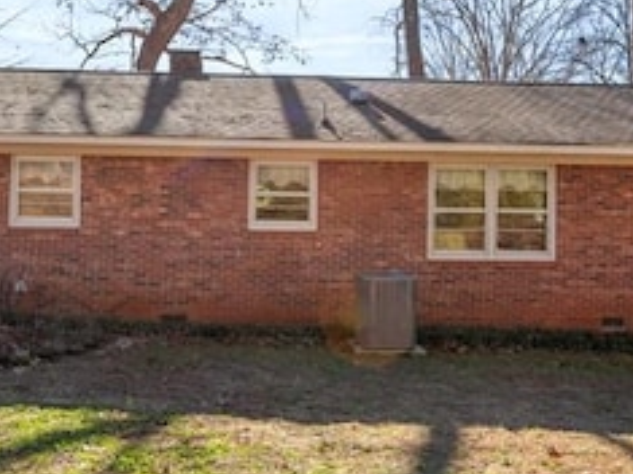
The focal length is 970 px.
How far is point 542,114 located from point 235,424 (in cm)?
801

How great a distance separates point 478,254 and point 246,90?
454cm

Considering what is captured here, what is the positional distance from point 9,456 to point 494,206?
807 cm

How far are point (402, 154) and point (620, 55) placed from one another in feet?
71.8

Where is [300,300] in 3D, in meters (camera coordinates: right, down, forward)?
(-0.22, 0.79, 12.61)

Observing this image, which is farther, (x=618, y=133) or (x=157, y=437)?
(x=618, y=133)

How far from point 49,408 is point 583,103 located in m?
9.86

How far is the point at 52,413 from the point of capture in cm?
765

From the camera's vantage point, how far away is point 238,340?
11.9 meters

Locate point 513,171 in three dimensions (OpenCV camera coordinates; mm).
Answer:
(2574, -886, 12880)

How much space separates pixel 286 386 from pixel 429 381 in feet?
5.08

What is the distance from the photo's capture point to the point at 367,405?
28.3 feet

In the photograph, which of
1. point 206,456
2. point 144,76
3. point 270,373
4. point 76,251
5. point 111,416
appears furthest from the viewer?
point 144,76

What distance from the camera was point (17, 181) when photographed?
1229cm

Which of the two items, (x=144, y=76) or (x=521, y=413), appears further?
(x=144, y=76)

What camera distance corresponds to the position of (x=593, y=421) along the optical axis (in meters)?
8.40

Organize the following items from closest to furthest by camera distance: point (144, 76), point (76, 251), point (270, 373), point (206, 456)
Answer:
point (206, 456) → point (270, 373) → point (76, 251) → point (144, 76)

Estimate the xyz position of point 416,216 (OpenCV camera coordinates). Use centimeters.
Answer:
(128, -28, 1272)

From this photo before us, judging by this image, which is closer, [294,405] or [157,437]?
[157,437]

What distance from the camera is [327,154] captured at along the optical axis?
40.6 ft

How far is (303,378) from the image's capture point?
976 cm

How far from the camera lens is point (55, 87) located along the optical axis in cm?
1446

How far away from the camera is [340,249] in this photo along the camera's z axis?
12628mm
